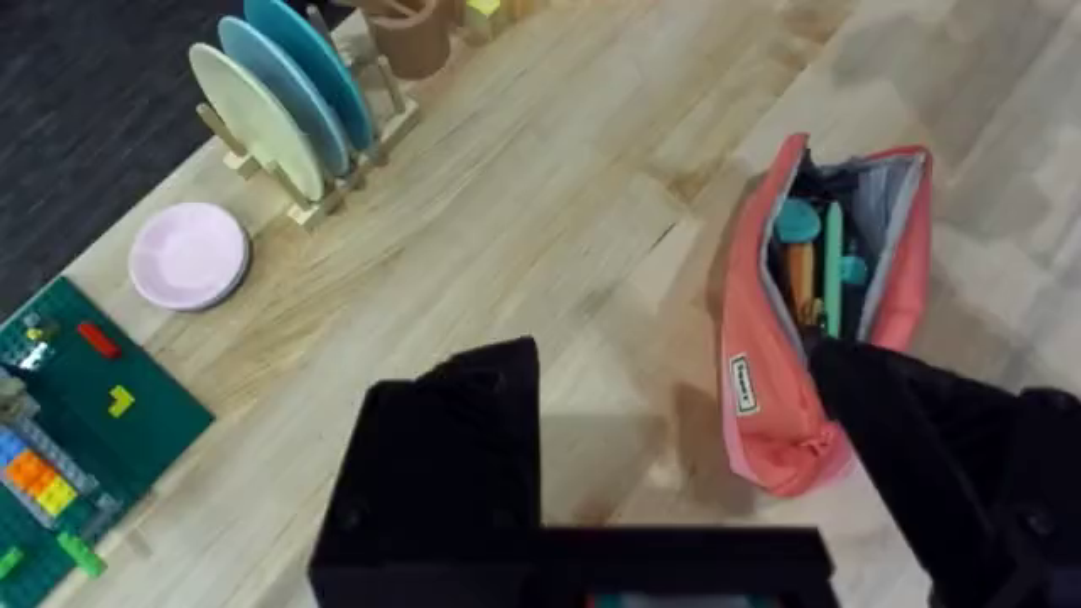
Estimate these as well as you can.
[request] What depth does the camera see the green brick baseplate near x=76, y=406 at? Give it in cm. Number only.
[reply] 41.1
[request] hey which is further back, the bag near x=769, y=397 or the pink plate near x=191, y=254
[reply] pink plate
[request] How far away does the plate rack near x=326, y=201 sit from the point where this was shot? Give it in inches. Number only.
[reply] 17.5
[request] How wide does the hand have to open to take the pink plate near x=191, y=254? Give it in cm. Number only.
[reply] 8.4
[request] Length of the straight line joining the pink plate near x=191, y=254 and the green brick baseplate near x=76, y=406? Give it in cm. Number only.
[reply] 12.4
